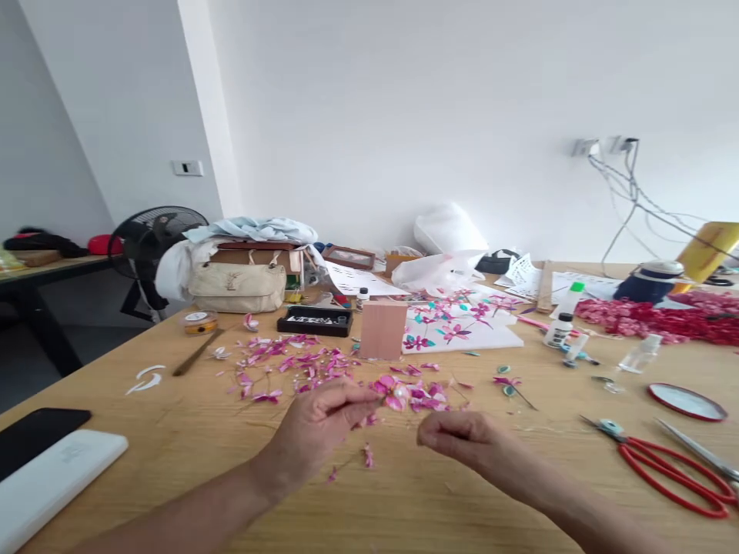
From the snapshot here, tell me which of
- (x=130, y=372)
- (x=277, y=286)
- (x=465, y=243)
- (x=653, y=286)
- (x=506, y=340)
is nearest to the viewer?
(x=130, y=372)

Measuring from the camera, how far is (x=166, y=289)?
65.8cm

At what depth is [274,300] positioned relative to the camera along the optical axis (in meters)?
0.62

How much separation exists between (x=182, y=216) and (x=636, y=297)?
159.9cm

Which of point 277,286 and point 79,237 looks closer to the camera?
point 277,286

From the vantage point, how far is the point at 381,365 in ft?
1.44

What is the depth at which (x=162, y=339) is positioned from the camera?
0.48 m

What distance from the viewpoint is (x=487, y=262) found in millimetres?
1100

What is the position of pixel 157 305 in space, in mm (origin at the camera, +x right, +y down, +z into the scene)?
(-1034, 181, 1098)

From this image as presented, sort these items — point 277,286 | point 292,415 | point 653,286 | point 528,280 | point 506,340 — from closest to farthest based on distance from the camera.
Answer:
point 292,415 → point 506,340 → point 277,286 → point 653,286 → point 528,280

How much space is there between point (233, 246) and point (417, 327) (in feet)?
1.83

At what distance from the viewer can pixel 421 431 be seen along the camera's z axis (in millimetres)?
242

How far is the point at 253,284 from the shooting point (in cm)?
57.6

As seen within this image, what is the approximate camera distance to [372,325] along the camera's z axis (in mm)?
434

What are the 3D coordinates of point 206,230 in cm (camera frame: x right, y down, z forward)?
(-42.4, -16.1, 59.4)

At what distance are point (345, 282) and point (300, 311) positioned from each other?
0.20 meters

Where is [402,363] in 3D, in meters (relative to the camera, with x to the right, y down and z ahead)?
(0.058, 0.209, 0.445)

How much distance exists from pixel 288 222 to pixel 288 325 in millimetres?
352

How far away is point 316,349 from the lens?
18.45 inches

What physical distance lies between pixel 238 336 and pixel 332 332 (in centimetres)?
20.2

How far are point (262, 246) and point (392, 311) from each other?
459 mm

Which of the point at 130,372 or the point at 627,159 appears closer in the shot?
the point at 130,372
